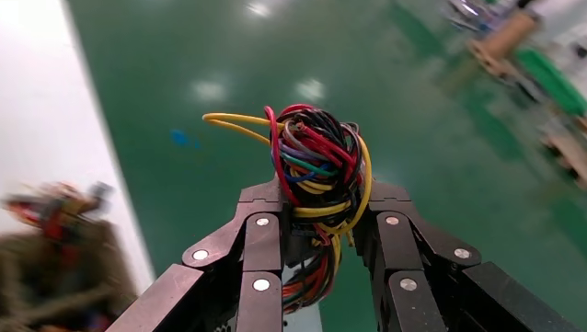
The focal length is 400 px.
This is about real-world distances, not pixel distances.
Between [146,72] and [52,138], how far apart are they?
1.26 meters

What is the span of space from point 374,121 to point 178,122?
4.773 ft

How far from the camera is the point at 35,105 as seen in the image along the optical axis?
74.3cm

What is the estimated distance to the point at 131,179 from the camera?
5.093ft

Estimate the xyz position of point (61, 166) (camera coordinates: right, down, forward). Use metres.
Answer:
(-0.411, 0.000, 0.706)

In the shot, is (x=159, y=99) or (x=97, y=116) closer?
(x=97, y=116)

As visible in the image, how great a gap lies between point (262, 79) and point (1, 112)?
1.74 metres

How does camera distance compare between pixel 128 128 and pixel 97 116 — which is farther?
pixel 128 128

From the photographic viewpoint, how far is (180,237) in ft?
5.05

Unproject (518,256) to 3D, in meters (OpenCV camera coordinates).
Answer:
(1.609, 0.645, 2.850)

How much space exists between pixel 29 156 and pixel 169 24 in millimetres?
1677

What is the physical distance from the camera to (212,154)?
1858 millimetres

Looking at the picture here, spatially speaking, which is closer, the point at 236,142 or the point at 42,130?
the point at 42,130

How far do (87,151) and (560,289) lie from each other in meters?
3.30

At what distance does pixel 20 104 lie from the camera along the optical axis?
727 mm

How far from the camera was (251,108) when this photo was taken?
217.4 cm

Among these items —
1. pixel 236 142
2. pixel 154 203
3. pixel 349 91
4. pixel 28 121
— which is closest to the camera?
pixel 28 121

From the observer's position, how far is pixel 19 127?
0.70m

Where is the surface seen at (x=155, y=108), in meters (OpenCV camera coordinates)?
(-0.625, -0.258, 1.811)

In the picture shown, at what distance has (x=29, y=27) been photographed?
828 millimetres

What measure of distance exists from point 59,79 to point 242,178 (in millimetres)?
1121

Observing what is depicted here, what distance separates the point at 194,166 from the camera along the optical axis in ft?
5.78

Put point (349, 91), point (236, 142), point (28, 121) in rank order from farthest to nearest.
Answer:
point (349, 91)
point (236, 142)
point (28, 121)
